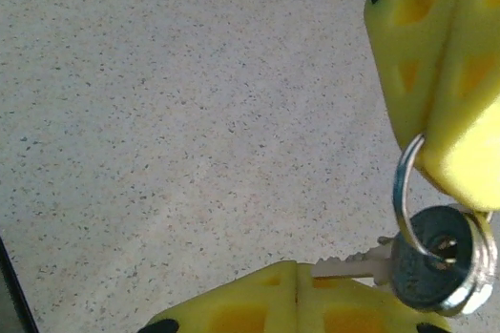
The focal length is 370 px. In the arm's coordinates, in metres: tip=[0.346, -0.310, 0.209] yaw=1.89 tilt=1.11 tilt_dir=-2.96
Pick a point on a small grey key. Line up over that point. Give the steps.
Small grey key: at (429, 283)
Where the gripper would land: (296, 283)
Offset right in the image: about 0.010 m
Offset up in the image: about -0.010 m
Image right, in the arm's axes = (cos(yaw), sin(yaw)) = (cos(1.89), sin(1.89)) = (-0.314, 0.949)
Image up, in the arm's axes = (-sin(yaw), cos(yaw)) = (-0.949, -0.314)
Move = offset right * image right + offset up * image up = 0.010 * (-0.314, 0.949) + (-0.010) * (-0.949, -0.314) = (0.006, 0.013) m
Target = tip + move = (0.346, -0.310) + (0.006, 0.013) = (0.352, -0.297) m
Distance to move = sqrt(0.006^2 + 0.013^2) = 0.014 m
Lined up before the move (within 0.02 m)? 0.014 < 0.02, so yes
